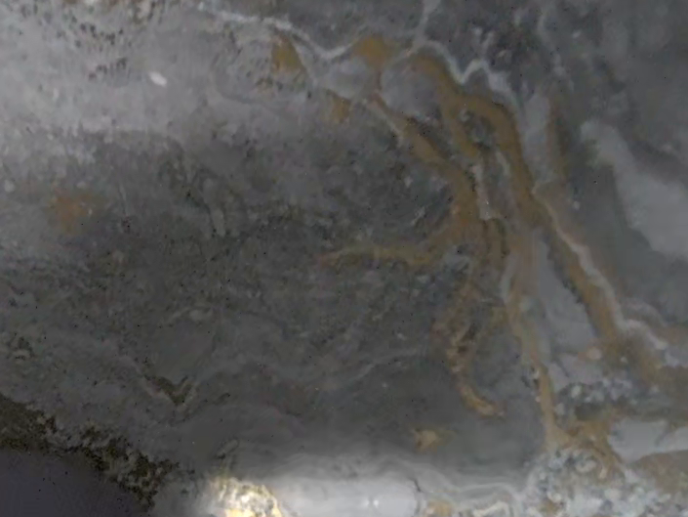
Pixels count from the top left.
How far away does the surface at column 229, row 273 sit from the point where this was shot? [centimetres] Looks like 12.9 cm.
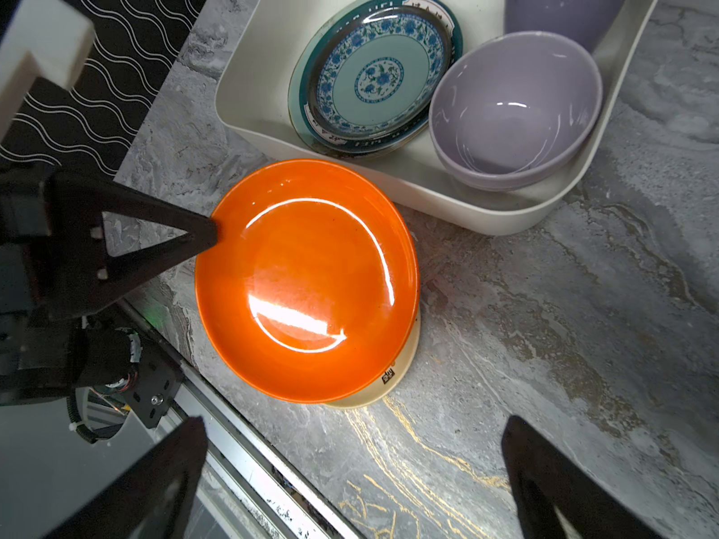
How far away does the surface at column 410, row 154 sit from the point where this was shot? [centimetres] Looks like 31.5 cm.
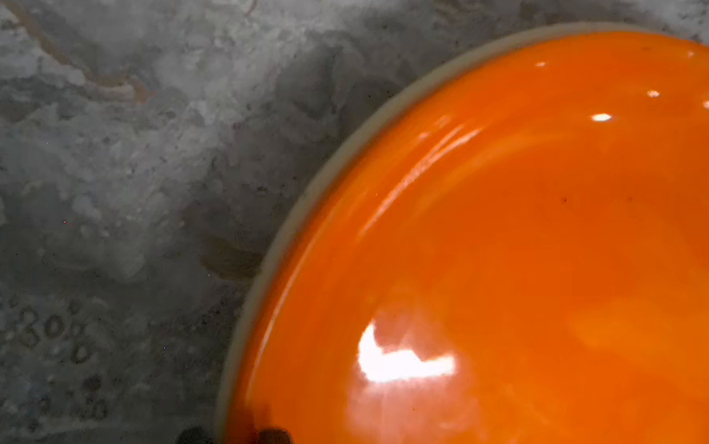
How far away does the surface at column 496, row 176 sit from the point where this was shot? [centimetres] Looks like 12.0 cm.
